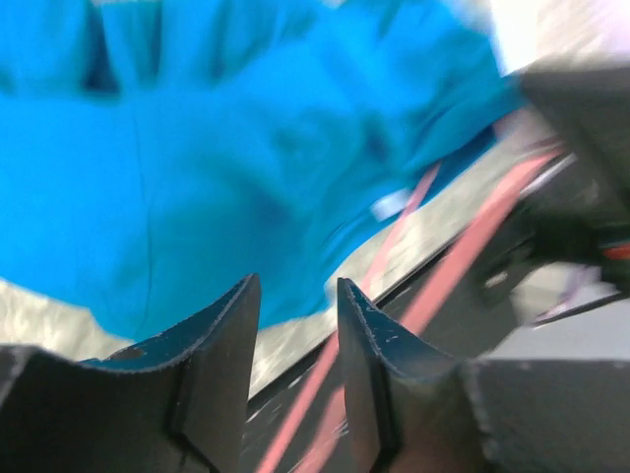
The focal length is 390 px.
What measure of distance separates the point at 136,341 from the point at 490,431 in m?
0.21

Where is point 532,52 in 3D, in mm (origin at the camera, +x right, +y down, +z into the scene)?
(239, -204, 417)

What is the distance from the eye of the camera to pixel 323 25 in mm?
238

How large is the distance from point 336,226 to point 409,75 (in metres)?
0.12

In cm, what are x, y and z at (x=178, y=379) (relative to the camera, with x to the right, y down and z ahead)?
(-2.2, 2.3, 6.2)

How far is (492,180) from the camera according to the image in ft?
1.30

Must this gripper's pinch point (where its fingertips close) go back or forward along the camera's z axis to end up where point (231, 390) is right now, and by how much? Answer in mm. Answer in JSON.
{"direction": "back", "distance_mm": 50}

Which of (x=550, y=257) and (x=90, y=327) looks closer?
(x=90, y=327)

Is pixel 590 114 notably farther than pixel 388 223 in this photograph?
No

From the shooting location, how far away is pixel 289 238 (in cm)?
24.3

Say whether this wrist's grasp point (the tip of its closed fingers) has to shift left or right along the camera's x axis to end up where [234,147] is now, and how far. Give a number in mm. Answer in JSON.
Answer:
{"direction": "left", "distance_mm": 33}

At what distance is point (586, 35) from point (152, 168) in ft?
1.78

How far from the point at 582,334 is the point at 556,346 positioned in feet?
0.18

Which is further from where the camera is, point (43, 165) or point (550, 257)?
point (550, 257)

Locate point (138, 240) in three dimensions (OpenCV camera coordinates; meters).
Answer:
(-0.083, 0.001, 0.182)

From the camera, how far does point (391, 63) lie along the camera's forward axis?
0.27 meters

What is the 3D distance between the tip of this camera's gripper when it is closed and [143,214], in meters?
0.09

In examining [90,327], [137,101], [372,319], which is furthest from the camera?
[90,327]

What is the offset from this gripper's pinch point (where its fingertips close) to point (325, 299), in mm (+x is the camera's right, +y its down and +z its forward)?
(15, 28, 146)

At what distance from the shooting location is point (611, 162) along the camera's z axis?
6.40 inches

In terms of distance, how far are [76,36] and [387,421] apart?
210 mm

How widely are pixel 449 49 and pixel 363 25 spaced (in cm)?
7.4

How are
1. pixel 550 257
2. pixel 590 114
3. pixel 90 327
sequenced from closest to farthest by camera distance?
pixel 590 114 → pixel 90 327 → pixel 550 257

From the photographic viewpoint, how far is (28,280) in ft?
0.57

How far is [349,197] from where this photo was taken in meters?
0.29

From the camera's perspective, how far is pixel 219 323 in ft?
0.31

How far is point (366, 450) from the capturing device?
69mm
